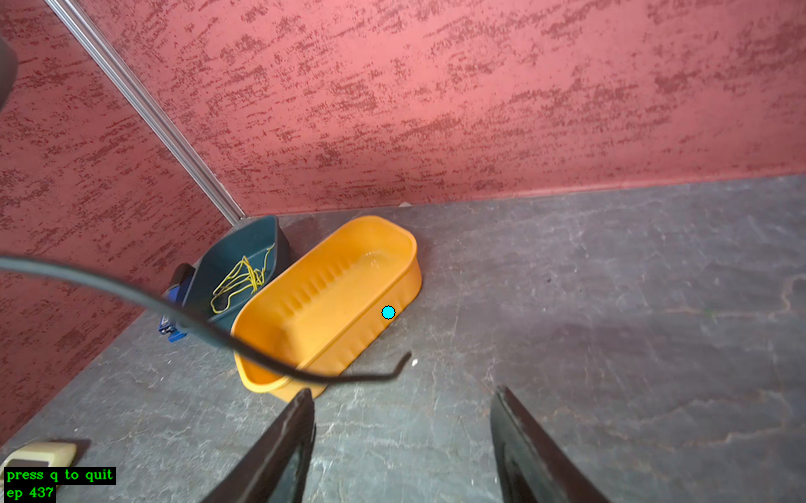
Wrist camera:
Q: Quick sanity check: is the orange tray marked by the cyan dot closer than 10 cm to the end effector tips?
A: No
